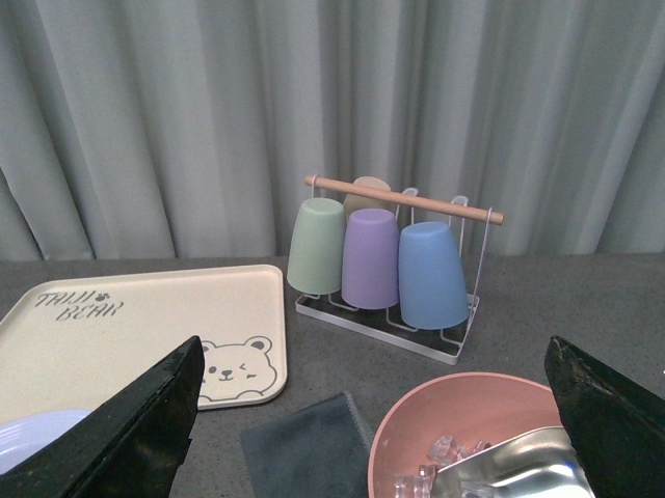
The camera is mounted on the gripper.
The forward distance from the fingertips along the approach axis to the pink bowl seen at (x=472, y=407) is 16 cm.
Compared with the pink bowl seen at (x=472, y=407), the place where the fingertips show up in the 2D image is higher.
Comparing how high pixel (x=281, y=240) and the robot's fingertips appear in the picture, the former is higher.
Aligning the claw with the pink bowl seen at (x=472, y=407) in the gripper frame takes 11 cm to the right and 22 cm down.
